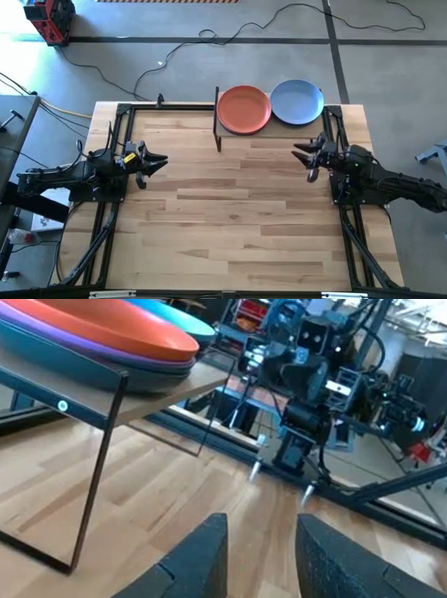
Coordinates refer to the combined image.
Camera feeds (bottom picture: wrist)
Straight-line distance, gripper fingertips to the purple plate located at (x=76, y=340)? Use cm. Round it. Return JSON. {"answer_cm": 28}
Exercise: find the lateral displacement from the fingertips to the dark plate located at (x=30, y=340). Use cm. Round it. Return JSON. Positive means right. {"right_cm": -17}
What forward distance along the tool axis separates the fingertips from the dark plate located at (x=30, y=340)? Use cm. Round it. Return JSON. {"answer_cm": 24}
